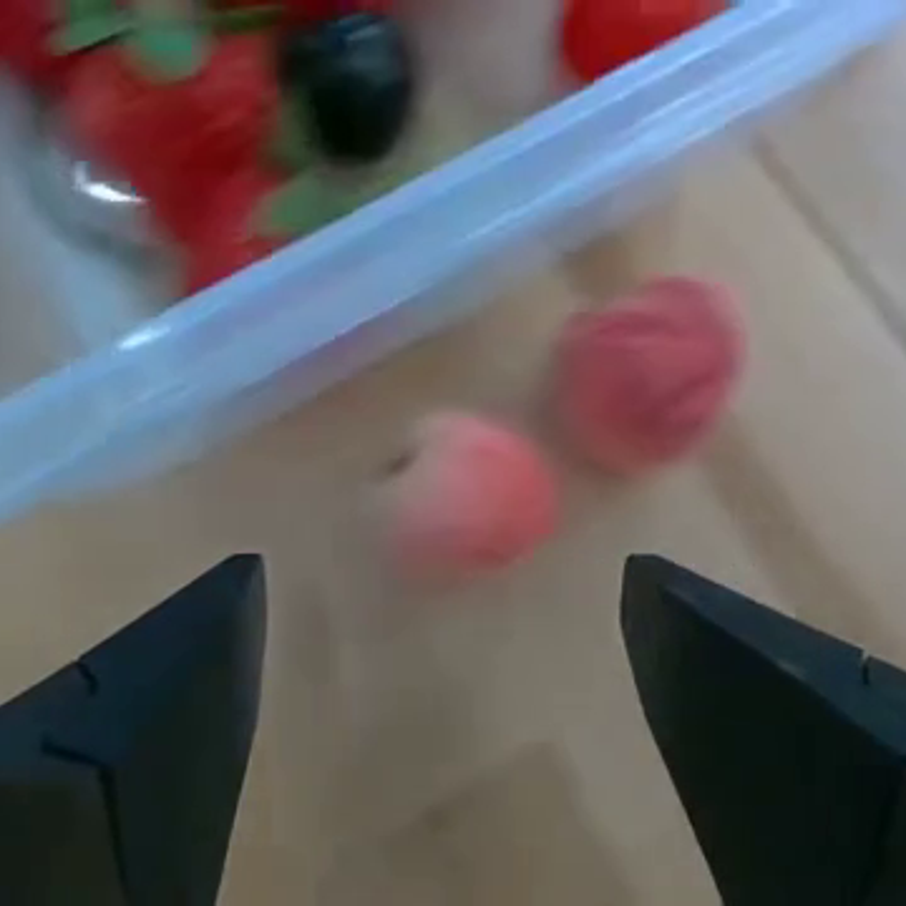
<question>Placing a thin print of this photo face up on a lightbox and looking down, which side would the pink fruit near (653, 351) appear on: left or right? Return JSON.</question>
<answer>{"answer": "right"}</answer>
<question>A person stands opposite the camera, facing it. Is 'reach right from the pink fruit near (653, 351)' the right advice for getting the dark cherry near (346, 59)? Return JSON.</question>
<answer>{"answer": "yes"}</answer>
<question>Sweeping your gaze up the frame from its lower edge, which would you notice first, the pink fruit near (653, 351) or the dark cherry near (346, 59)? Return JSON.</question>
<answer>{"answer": "the pink fruit"}</answer>
